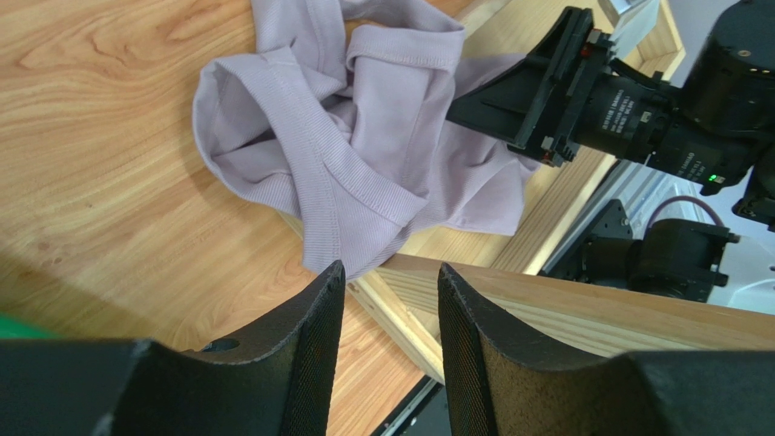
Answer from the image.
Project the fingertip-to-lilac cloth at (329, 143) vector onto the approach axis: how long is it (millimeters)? Around 134 mm to go.
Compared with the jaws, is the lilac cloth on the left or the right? Left for the lilac cloth.
